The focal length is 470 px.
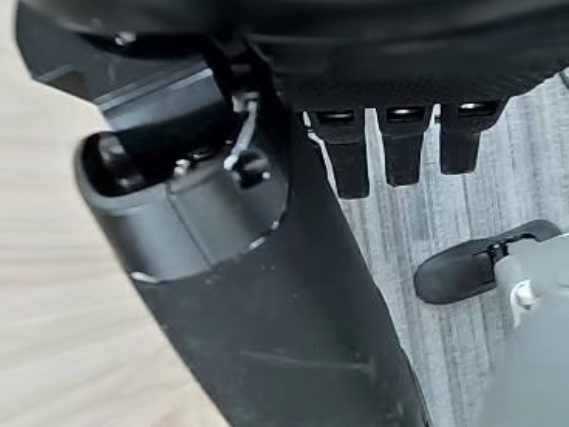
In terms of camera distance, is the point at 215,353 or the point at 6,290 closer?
the point at 215,353

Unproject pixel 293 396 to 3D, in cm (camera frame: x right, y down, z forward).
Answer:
(0.2, 3.1, 7.8)

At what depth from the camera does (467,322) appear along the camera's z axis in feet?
1.816

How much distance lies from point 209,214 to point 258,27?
25 mm

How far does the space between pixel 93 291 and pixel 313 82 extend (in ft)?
1.036

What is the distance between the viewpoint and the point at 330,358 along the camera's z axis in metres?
0.076

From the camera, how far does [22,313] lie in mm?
283

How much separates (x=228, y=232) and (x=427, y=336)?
55.3 centimetres

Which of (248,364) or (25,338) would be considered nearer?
(248,364)

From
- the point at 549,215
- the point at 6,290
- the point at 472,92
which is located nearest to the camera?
the point at 472,92

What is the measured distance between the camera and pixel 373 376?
0.081 m

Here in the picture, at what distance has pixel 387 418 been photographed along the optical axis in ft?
0.279

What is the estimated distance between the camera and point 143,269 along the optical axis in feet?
0.220

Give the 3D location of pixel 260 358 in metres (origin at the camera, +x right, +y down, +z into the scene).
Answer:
(-0.004, 0.023, 0.075)

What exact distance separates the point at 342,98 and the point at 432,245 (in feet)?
1.751

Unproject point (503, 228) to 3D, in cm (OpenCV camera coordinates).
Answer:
(27.1, 1.7, 54.3)

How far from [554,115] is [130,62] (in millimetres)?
593

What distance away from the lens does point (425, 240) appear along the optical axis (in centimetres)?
56.7

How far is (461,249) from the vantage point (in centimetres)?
54.7

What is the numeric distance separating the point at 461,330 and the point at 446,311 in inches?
1.18

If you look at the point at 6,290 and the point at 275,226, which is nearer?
the point at 275,226

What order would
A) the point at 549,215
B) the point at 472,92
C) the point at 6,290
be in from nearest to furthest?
the point at 472,92
the point at 6,290
the point at 549,215

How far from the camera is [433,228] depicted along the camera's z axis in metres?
0.565
